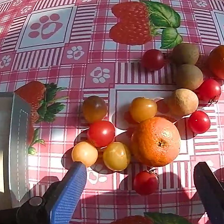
The pale yellow tomato located at x=85, y=154 is how far from the camera? No need to be exact. -> 6 in
